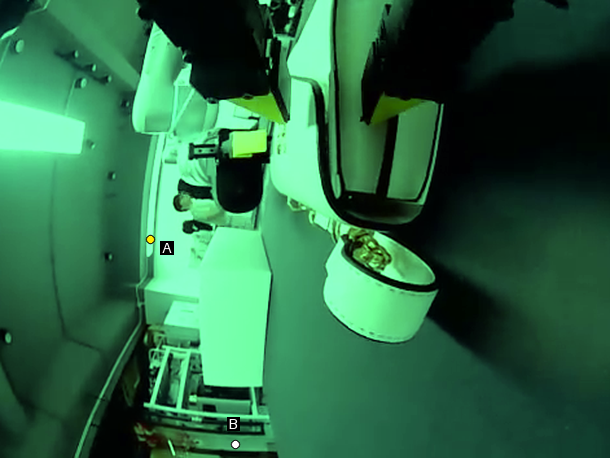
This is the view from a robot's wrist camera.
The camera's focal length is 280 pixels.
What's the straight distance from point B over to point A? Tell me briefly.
The segment joining point B and point A has a length of 4.4 m.
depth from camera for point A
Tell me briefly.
Along the camera's viewing axis, point A is 5.3 m out.
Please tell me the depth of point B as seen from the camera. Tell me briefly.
In camera coordinates, point B has a depth of 2.7 m.
